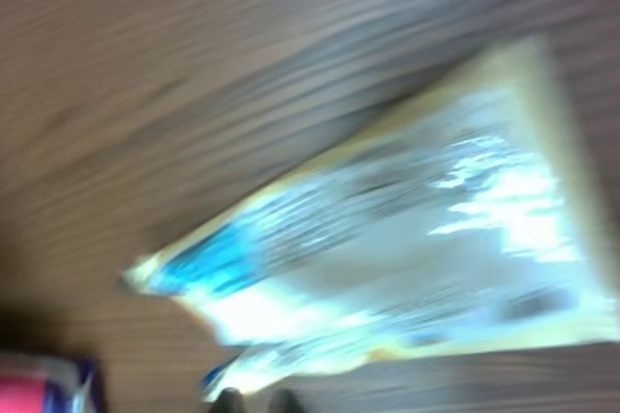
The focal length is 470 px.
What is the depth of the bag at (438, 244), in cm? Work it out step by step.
Actual size ≈ 21.0 cm
Edge pixels: (209, 327), (598, 187)
Size in the image = √((598 - 209)² + (327 - 187)²) = 413 px
Distance from the camera = focal length · actual size / size in the image = 470 · 21.0 / 413 = 23.9 cm
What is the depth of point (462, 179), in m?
0.216
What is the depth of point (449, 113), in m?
0.208
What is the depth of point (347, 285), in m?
0.244
